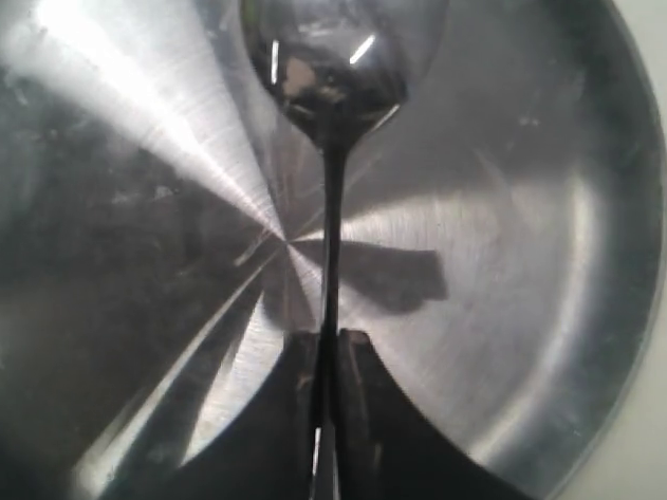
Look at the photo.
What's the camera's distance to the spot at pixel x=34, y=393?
about 16.4 centimetres

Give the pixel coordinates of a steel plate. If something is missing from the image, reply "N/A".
x=523, y=208

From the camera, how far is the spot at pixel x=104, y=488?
about 17.2 centimetres

